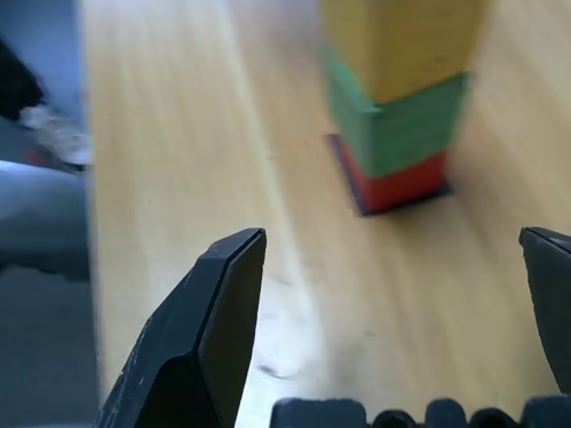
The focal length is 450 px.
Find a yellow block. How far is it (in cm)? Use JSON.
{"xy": [402, 13], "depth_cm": 12.5}
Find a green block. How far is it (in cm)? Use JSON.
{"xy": [391, 136], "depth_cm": 17.0}
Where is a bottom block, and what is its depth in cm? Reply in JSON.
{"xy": [419, 182], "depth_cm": 20.5}
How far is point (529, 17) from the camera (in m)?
0.271
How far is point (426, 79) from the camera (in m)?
0.151
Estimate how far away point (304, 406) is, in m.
0.061
